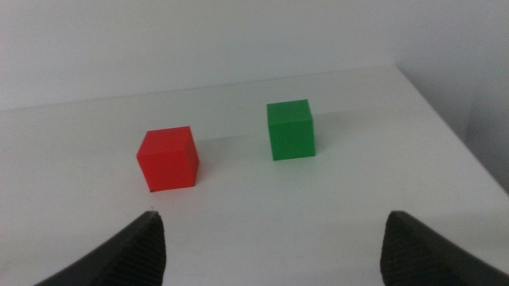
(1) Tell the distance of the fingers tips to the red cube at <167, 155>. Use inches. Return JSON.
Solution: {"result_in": 10.7}
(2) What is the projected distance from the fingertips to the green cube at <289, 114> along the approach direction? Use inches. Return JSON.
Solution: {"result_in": 11.1}
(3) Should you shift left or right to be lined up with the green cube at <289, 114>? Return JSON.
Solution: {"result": "right"}
